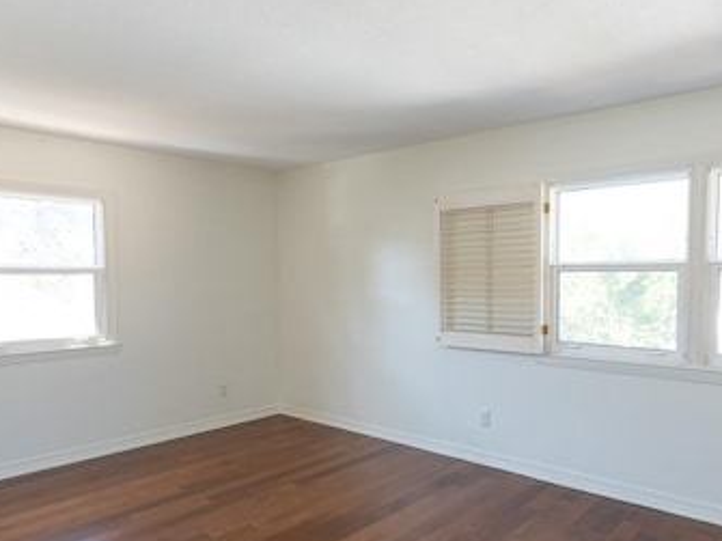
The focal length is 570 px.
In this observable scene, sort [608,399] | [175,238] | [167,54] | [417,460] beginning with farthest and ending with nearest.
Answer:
[175,238]
[417,460]
[608,399]
[167,54]

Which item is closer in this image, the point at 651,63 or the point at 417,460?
the point at 651,63

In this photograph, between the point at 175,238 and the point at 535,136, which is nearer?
the point at 535,136

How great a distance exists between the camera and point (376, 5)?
223 centimetres

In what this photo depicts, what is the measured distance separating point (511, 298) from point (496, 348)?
0.37 m

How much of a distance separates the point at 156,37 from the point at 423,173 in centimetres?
238

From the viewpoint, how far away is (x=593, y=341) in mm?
3561

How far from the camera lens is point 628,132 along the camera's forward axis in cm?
341

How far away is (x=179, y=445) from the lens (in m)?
4.67

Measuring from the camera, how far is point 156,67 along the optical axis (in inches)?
114

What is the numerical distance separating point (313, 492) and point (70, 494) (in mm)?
1518

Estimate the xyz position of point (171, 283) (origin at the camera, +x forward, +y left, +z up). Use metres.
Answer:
(4.90, 1.55, -0.13)

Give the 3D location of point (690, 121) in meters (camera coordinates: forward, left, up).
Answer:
(3.16, -1.85, 0.82)

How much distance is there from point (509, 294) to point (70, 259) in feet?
10.5

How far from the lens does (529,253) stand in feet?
12.4

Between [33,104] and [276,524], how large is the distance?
2782 mm

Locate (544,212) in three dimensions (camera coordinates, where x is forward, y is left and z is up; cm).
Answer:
(372, -121, 37)

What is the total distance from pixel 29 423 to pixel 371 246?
2830 mm

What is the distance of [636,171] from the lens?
3.33 metres

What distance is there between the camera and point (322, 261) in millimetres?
5309

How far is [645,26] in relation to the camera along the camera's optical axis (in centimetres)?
236

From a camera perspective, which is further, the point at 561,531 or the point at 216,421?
the point at 216,421

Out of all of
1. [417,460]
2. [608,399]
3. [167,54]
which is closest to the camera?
[167,54]
